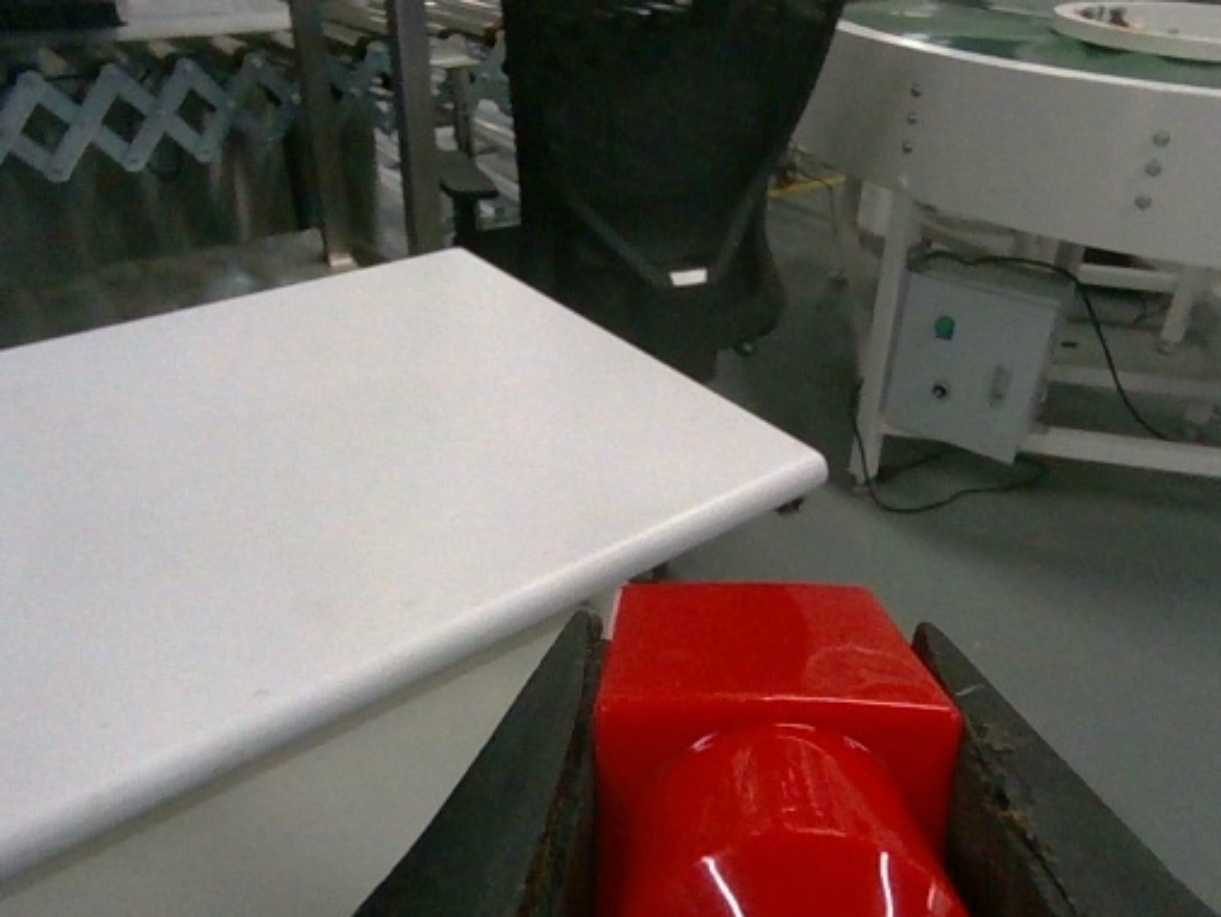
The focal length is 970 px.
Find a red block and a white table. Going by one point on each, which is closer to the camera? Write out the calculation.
Red block: pixel (778, 795), depth ≈ 7.1 cm
White table: pixel (232, 493), depth ≈ 58.7 cm
Depths: 7.1 < 58.7
Closer to the camera: red block
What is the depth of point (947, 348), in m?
1.729
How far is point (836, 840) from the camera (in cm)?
6.7
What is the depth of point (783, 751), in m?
0.076
